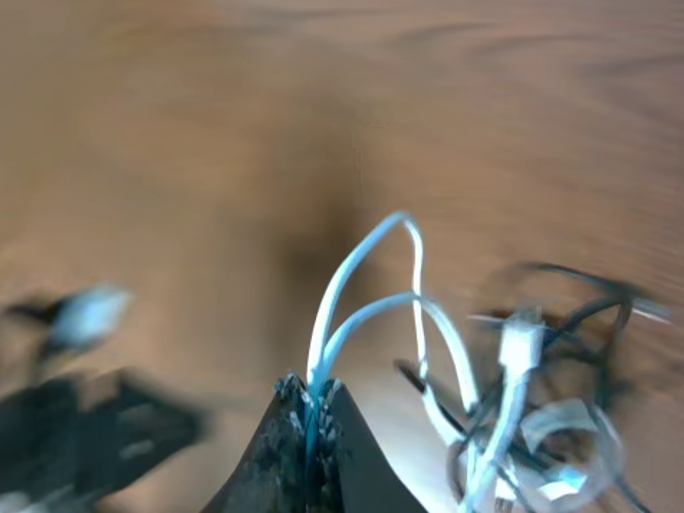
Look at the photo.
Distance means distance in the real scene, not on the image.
the point at (341, 84) to the point at (653, 288) straight line ... 15.0 inches
point-to-point distance the point at (381, 423)–the point at (444, 430) ... 2.3 inches
the point at (381, 423) z-depth ... 17.2 inches
closer to viewer the point at (444, 430) vs the point at (530, 56) ... the point at (444, 430)
